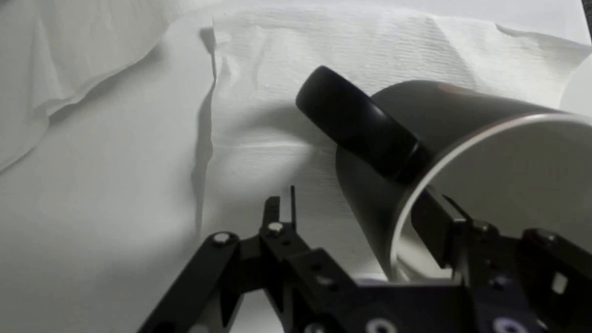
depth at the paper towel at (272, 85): 17.2 cm
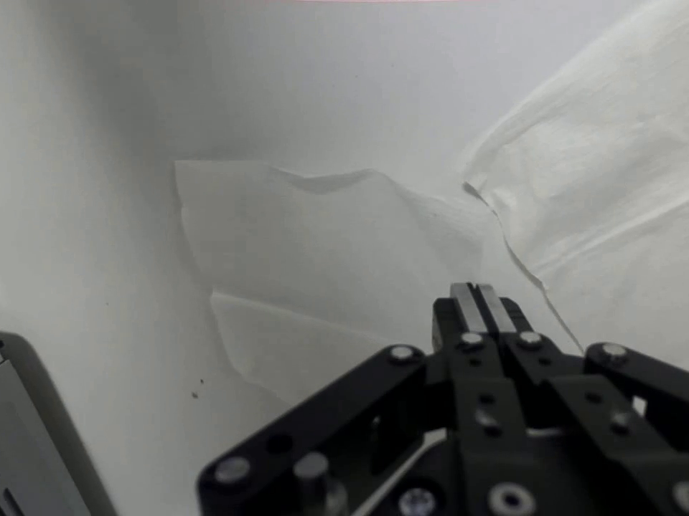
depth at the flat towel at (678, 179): 18.7 cm
